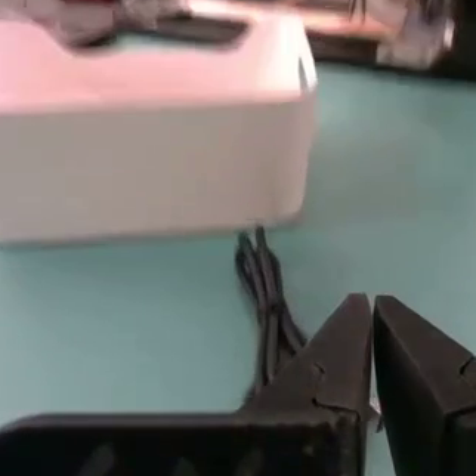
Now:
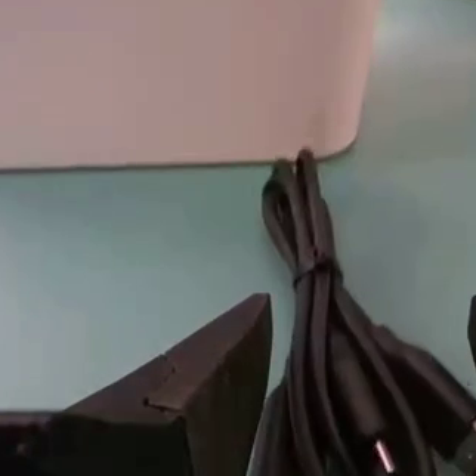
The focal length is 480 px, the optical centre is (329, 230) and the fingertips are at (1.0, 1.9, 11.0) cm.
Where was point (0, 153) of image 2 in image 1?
[39, 230]
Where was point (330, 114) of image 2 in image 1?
[280, 193]
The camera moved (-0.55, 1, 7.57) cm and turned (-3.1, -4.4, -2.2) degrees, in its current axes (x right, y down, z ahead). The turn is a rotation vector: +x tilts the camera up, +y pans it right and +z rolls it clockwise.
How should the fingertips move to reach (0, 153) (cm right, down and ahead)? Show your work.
Match in image 1: (39, 230)
Lens distortion: small
With the camera's turn undone = (39, 230) rotated by (3.1, 4.4, 2.2) degrees = (87, 195)
Parallax in x = 87 - 0 = 87 px
Pixels from centre = 87 - 329 = -242 px
Depth = (focal length * move right - pixels from centre * move ahead) / parallax = (480 * (-0.55) - (-242) * 7.57) / 87 = (-264 - (-1831.94)) / 87 = 1567.94 / 87 = 18.0 cm
Right of the camera: about -12.5 cm
Down from the camera: about -2.9 cm
Offset = (right, down, depth) - fingertips = (-12.5, -2.9, 18.0) - (1.0, 1.9, 11.0) = (-13.5, -4.8, 7.0) cm
Between the fingers? no
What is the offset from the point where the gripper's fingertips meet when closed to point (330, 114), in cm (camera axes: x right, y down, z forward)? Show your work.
Match in image 1: (280, 193)
Lens distortion: small
With the camera's turn undone = (280, 193) rotated by (3.1, 4.4, 2.2) degrees = (319, 166)
Parallax in y = 166 - 114 = 52 px
Pixels from centre = 166 - 230 = -64 px
Depth = (focal length * move down - pixels from centre * move ahead) / parallax = (480 * 1 - (-64) * 7.57) / 52 = (480 - (-484.48)) / 52 = 964.48 / 52 = 18.5 cm
Right of the camera = (x - centre x) * depth / focal length = (330 - 329) * 18.5 / 480 = 0.0 cm
Down from the camera = (y - centre y) * depth / focal length = (114 - 230) * 18.5 / 480 = -4.5 cm
Offset = (right, down, depth) - fingertips = (0.0, -4.5, 18.5) - (1.0, 1.9, 11.0) = (-1.0, -6.4, 7.5) cm
Between the fingers? no
